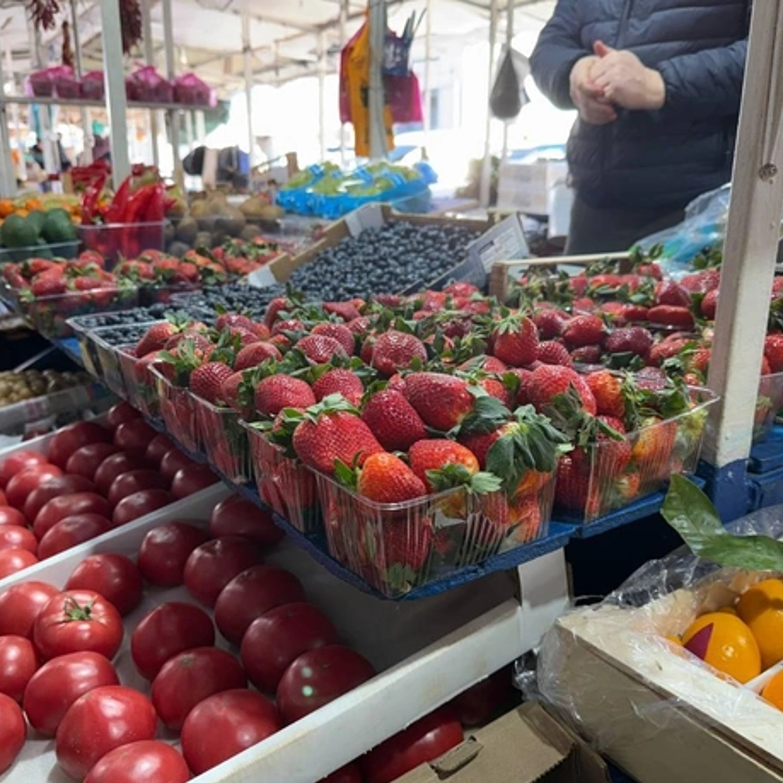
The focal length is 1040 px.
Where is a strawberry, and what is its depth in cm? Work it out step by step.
Location: (333, 435)
Edges: (292, 435), (376, 439)
Size in the image = √((376 - 292)² + (439 - 435)²) = 84 px
True size ≈ 5.7 cm
Depth = focal length · true size / size in the image = 1040 · 5.7 / 84 = 70.6 cm
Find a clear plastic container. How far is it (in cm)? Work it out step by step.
Location: (427, 531)
Edges: (326, 539), (550, 521)
Size in the image = √((550 - 326)² + (539 - 521)²) = 225 px
True size ≈ 14.9 cm
Depth = focal length · true size / size in the image = 1040 · 14.9 / 225 = 68.9 cm
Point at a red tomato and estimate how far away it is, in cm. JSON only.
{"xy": [130, 780], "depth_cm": 72.4}
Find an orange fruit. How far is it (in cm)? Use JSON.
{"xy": [777, 618], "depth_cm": 77.8}
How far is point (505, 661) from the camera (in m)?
0.793
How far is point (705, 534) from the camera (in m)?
0.780
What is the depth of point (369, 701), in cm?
73.1
